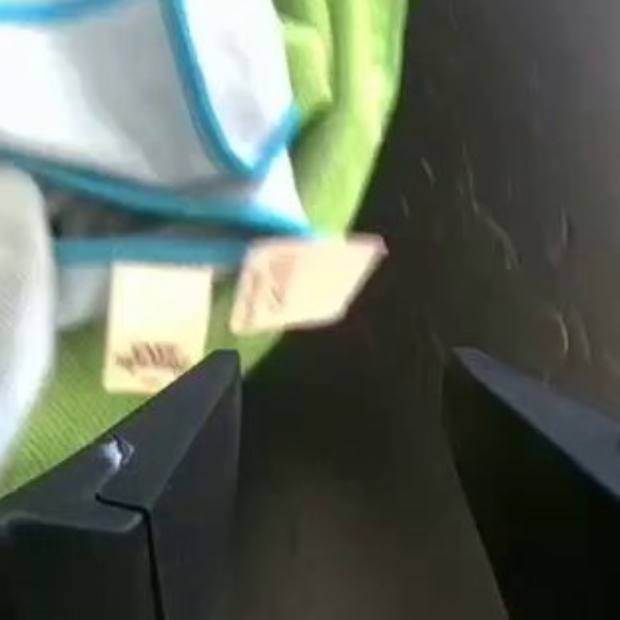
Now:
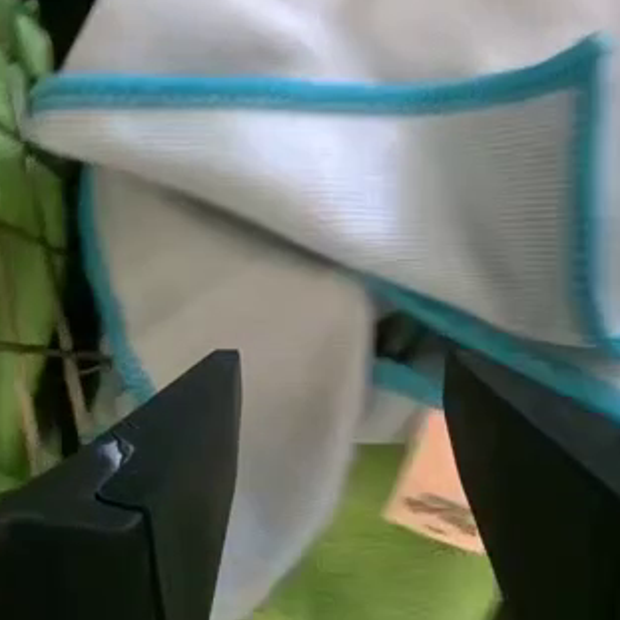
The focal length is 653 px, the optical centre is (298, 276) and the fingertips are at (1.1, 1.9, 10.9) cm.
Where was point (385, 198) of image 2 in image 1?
[27, 91]
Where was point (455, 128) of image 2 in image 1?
[71, 25]
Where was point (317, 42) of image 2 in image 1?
out of view
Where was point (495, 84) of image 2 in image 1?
out of view
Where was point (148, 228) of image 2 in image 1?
out of view
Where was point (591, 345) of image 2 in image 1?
[228, 179]
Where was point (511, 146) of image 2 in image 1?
[121, 32]
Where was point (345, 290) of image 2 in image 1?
[11, 178]
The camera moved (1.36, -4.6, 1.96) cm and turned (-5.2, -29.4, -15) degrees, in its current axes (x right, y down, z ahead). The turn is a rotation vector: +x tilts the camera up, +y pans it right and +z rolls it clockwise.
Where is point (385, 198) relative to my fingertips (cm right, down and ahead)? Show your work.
In image 1: (27, 91)
Lens distortion: small
Corrected for the turn = (27, 91) rotated by (5.2, 29.4, 15) degrees = (433, 17)
Disparity in y = 17 - 198 = -181 px
Pixels from centre = 17 - 276 = -259 px
Depth = (focal length * move down - pixels from centre * move ahead) / disparity = (653 * (-4.6) - (-259) * 1.96) / (-181) = (-3003.8 - (-507.64)) / (-181) = -2496.16 / (-181) = 13.8 cm
Right of the camera = (x - centre x) * depth / focal length = (385 - 298) * 13.8 / 653 = 1.8 cm
Down from the camera = (y - centre y) * depth / focal length = (198 - 276) * 13.8 / 653 = -1.6 cm
Offset = (right, down, depth) - fingertips = (1.8, -1.6, 13.8) - (1.1, 1.9, 10.9) = (0.7, -3.5, 2.9) cm
Between the fingers? no
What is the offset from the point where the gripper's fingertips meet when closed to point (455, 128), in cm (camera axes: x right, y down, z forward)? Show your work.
In image 1: (71, 25)
Lens distortion: small
Corrected for the turn = (71, 25) rotated by (5.2, 29.4, 15) degrees = (493, -49)
Disparity in y = -49 - 128 = -177 px
Pixels from centre = -49 - 276 = -325 px
Depth = (focal length * move down - pixels from centre * move ahead) / disparity = (653 * (-4.6) - (-325) * 1.96) / (-177) = (-3003.8 - (-637)) / (-177) = -2366.8 / (-177) = 13.4 cm
Right of the camera = (x - centre x) * depth / focal length = (455 - 298) * 13.4 / 653 = 3.2 cm
Down from the camera = (y - centre y) * depth / focal length = (128 - 276) * 13.4 / 653 = -3.0 cm
Offset = (right, down, depth) - fingertips = (3.2, -3.0, 13.4) - (1.1, 1.9, 10.9) = (2.1, -4.9, 2.5) cm
Between the fingers? no
